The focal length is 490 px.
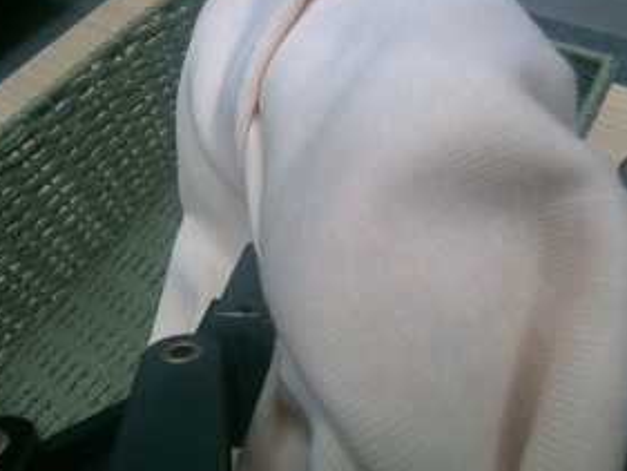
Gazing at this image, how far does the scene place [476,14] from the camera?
0.070 m

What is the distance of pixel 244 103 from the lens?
8.5cm

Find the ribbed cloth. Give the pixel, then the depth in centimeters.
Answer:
(418, 248), 6.0 centimeters

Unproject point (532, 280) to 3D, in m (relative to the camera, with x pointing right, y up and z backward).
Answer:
(0.028, -0.006, -0.061)

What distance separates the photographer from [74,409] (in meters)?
0.292

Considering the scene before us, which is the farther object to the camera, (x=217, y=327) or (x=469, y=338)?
(x=217, y=327)

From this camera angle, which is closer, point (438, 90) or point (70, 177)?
point (438, 90)

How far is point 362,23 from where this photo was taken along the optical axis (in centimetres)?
7.6

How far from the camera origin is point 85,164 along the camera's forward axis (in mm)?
304

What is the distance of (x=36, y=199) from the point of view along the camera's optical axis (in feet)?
0.940

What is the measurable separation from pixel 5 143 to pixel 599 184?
0.926 feet

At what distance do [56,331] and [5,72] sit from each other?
1207 mm

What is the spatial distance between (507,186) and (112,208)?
32.1 cm

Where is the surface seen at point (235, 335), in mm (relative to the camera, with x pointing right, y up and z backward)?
(-14, -18, -85)

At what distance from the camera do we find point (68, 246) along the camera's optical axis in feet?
1.048

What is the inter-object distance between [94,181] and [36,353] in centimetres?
11.5

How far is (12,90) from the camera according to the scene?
0.457 metres

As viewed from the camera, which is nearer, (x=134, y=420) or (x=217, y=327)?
(x=134, y=420)
